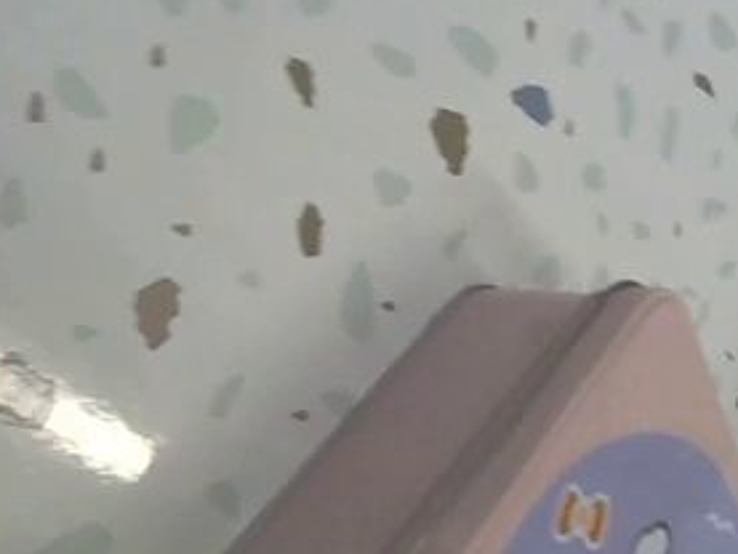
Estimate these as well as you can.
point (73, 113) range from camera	23 centimeters
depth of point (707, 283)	40 centimeters
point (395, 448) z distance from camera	26 centimeters
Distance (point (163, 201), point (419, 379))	9 centimeters
